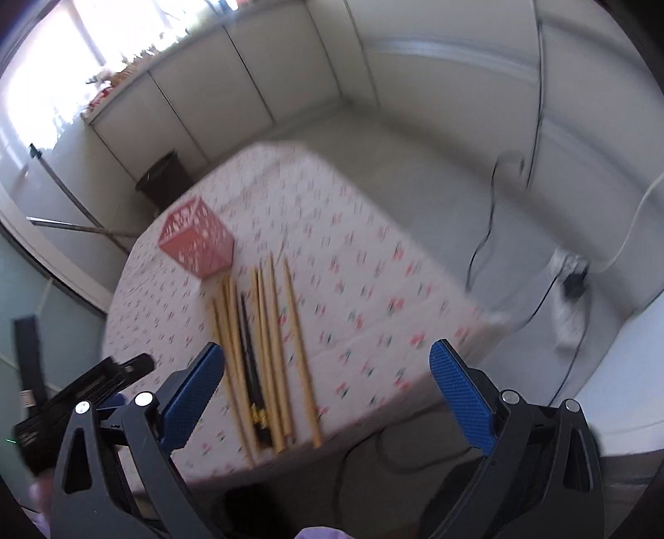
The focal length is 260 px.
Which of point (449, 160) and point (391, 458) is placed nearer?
point (391, 458)

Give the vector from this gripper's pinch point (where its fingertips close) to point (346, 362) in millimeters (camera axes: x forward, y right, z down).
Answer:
(106, 17, 48)

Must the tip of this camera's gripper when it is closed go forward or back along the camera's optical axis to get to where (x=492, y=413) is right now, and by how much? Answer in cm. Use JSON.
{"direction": "back", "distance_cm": 7.1}

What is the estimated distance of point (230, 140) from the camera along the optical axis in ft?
3.670

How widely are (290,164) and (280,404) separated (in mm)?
437

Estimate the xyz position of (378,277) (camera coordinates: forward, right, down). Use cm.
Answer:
(27.5, 5.5, 0.4)

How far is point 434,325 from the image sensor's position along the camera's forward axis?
22.6 cm

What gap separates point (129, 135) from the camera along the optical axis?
0.829 meters

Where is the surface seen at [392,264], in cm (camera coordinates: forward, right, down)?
(27.8, 7.2, -1.1)

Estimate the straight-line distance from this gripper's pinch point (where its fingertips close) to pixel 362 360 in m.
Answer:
0.116

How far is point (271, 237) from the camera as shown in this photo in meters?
0.370

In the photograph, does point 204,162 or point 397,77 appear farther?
point 204,162

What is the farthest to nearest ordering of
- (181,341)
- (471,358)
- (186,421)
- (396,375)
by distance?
1. (181,341)
2. (471,358)
3. (396,375)
4. (186,421)

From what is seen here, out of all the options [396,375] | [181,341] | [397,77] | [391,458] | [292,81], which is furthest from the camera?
[292,81]

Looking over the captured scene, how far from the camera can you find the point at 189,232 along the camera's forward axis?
0.952 ft

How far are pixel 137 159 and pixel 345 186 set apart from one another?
4.021ft

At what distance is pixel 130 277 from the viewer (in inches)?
19.11

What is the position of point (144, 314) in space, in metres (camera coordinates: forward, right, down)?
(0.387, -0.343, 0.076)

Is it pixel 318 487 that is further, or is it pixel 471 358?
pixel 318 487

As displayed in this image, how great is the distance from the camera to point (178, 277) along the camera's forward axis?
403 mm

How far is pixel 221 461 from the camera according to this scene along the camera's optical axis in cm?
20.8

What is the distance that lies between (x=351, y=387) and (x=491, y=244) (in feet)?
1.669

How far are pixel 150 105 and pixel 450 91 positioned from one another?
4.066 ft

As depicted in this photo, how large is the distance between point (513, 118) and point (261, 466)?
745 mm

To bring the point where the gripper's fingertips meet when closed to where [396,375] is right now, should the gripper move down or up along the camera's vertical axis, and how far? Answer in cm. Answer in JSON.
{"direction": "down", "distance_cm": 5.5}

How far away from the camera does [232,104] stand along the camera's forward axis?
98.1 cm

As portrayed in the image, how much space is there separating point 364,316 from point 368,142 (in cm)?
89.6
